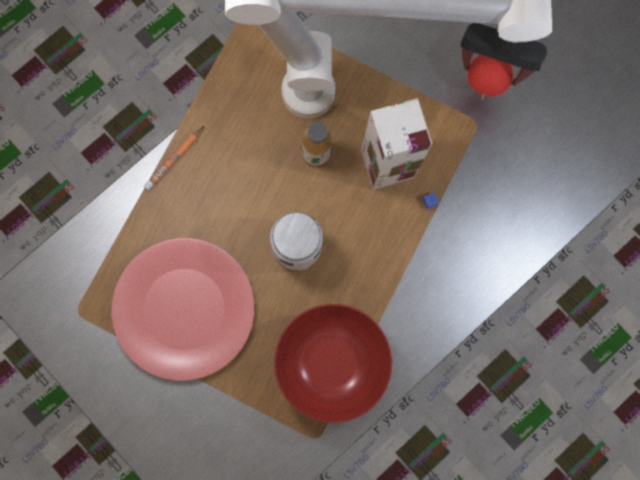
Tell me if the jar would slide into a 13 centimetres opening without touching the sides. Answer yes or no. -> yes
Am I right that the plate seen at x=182, y=309 is wider than 30 centimetres? Answer yes or no. -> no
